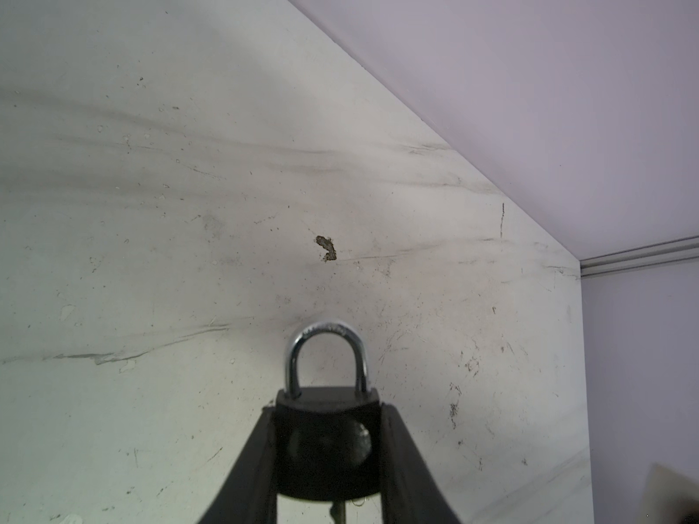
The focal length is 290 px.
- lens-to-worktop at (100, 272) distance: 21.6 cm.
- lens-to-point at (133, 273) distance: 22.7 cm.
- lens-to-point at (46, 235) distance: 20.2 cm.
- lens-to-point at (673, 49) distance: 36.0 cm.
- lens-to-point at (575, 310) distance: 62.9 cm.
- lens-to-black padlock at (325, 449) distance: 8.4 cm.
